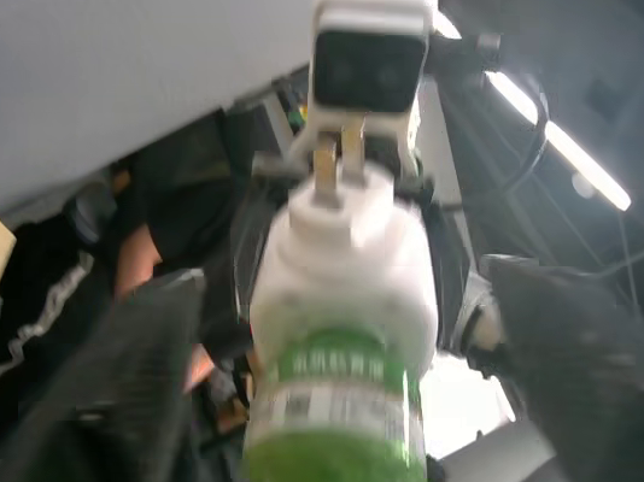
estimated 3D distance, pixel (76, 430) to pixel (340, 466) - 2 inches
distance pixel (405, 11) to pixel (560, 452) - 6 inches
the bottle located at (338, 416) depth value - 4 inches
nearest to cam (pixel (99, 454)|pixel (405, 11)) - pixel (99, 454)
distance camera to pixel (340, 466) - 4 inches
